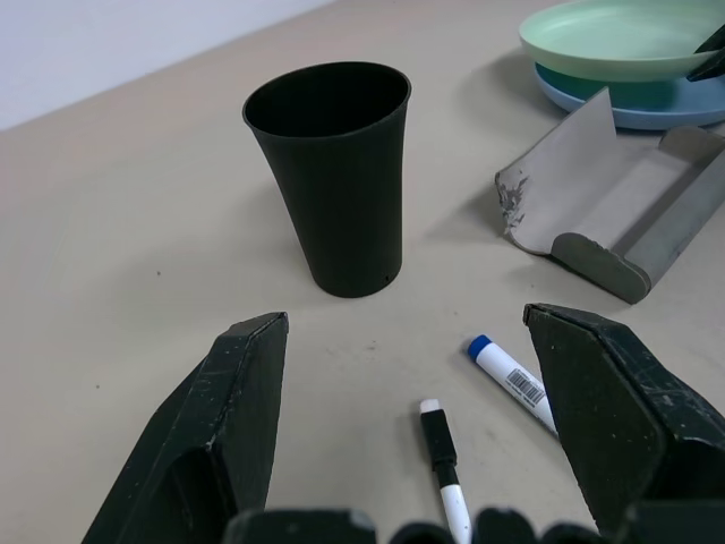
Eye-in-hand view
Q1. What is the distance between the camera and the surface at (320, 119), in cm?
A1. Roughly 23.9 centimetres

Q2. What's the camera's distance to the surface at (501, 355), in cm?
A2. Roughly 20.6 centimetres

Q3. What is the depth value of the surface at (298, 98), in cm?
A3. Roughly 22.9 centimetres

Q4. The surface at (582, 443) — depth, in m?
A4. Roughly 0.081 metres

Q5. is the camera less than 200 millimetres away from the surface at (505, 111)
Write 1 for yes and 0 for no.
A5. 0

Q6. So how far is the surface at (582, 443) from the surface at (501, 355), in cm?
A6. Roughly 12.7 centimetres

